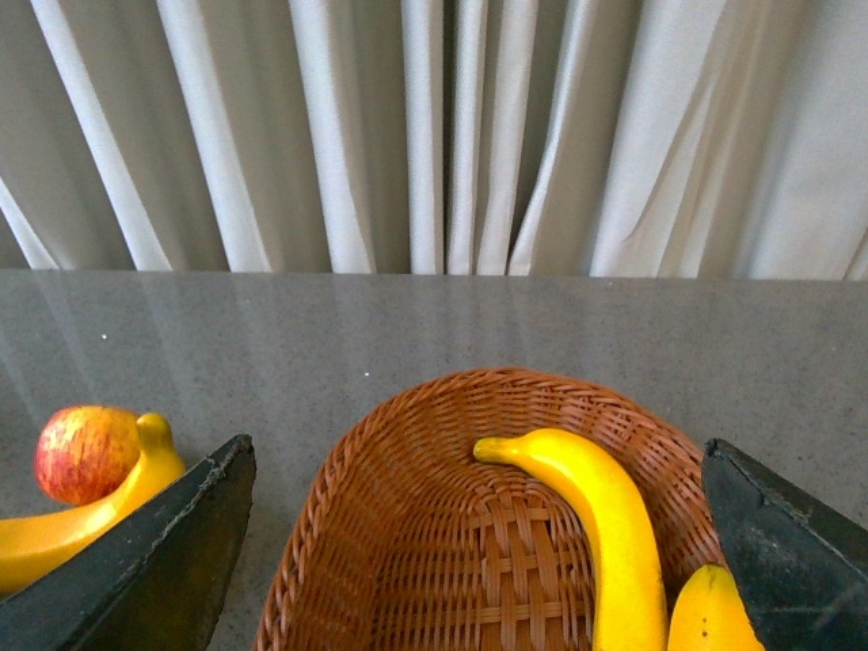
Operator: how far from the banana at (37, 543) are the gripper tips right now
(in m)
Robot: Around 0.337 meters to the banana at (37, 543).
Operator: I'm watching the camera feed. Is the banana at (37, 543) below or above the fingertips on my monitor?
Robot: The banana at (37, 543) appears below the fingertips in the picture.
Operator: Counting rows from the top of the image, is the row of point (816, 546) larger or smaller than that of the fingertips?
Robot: The row number is larger for point (816, 546).
